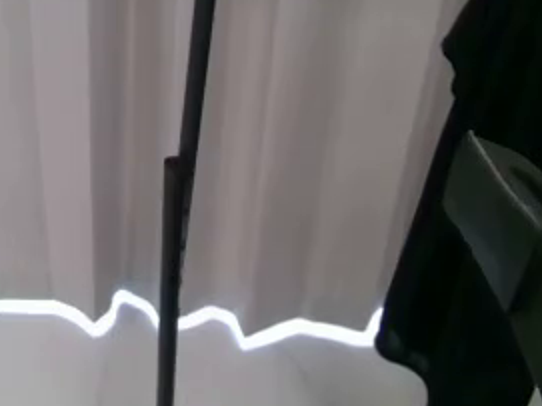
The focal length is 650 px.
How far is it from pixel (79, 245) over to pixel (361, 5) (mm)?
That's roughly 732 millimetres.
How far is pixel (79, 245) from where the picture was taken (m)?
It's 1.342 metres away.
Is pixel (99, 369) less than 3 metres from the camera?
yes
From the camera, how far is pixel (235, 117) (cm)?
Close to 124.9 centimetres.
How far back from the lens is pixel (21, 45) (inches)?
The depth is 43.0 inches.
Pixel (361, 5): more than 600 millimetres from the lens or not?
yes
